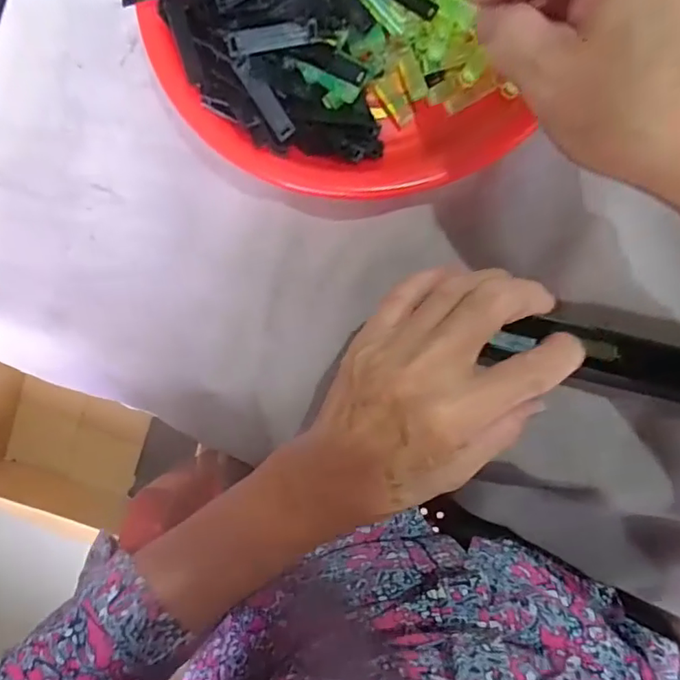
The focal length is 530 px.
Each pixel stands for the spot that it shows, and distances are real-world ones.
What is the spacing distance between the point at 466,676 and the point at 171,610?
148mm

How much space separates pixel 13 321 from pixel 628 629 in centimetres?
47.2

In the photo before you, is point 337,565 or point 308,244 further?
point 337,565

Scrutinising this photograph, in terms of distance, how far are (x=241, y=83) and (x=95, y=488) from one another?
2.413 feet

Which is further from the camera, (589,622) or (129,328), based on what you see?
(589,622)

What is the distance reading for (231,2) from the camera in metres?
0.313

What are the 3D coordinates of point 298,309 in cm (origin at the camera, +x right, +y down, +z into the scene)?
(-2.8, -1.6, 33.1)

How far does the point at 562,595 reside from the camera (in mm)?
381

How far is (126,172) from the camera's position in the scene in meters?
0.339

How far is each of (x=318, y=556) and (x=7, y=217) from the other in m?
0.318

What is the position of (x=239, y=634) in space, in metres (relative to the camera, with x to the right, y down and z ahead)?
(-0.073, 0.214, 0.350)

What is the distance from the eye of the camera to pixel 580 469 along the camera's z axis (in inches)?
14.24

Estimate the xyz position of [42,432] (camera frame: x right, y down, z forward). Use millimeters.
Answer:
(-504, 154, 817)

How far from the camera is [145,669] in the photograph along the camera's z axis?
23.9 cm

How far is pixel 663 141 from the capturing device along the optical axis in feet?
0.762

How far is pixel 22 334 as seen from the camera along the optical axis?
33.3 cm

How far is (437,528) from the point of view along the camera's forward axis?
535 millimetres

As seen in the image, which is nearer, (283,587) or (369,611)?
(369,611)

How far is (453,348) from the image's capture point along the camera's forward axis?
23.2cm

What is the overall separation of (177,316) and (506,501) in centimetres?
26.3

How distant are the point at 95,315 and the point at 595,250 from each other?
0.984 ft
